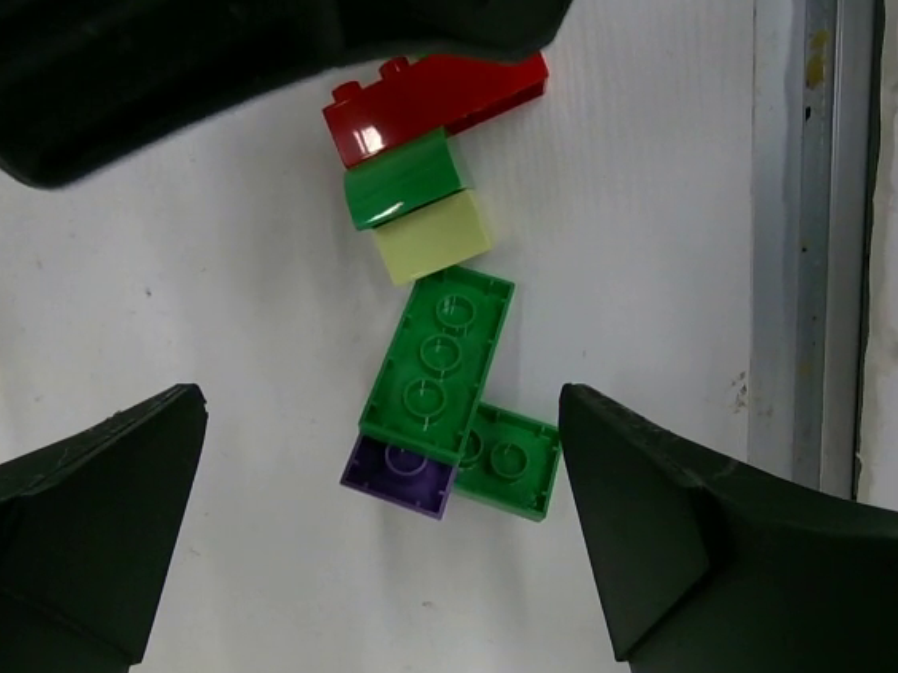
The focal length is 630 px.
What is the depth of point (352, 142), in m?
0.184
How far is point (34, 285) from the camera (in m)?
0.251
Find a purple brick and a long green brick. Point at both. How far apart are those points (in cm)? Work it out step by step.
Purple brick: at (398, 476), depth ≈ 19.2 cm
Long green brick: at (422, 401), depth ≈ 19.2 cm
Offset across the image ≈ 2.4 cm
Depth offset = 19.2 − 19.2 = 0.0 cm
Distance = √(offset across the image² + depth offset²) = √(2.4² + 0.0²) = 2.4 cm
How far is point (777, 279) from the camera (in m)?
0.197
